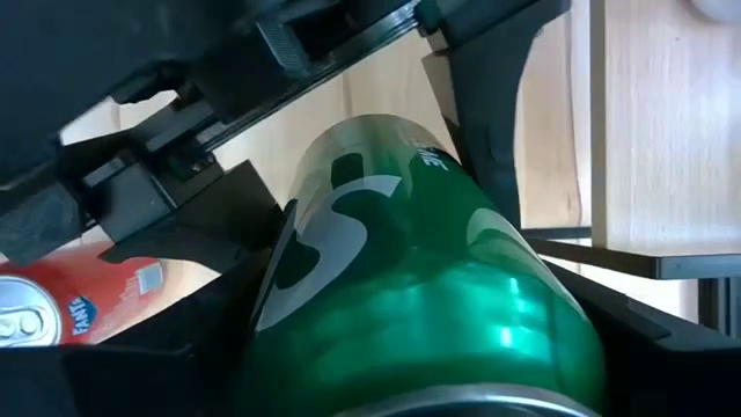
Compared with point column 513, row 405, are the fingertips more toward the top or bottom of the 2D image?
The fingertips are nearer the top of the 2D image than point column 513, row 405.

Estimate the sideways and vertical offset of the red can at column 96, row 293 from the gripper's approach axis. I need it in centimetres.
To center the red can at column 96, row 293 on the tool axis, the gripper moves 17.3 centimetres to the left and 7.3 centimetres down.

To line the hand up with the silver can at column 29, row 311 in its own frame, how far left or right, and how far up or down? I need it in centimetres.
Shift 18.4 centimetres to the left and 6.3 centimetres down.

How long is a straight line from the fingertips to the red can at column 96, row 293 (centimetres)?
21.0 centimetres, roughly.

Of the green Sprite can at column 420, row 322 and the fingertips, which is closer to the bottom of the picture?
The green Sprite can at column 420, row 322 is closer to the bottom edge than the fingertips.

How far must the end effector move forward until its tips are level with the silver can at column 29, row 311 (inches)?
2.5 inches forward.

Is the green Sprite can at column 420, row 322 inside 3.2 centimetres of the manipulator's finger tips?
No.

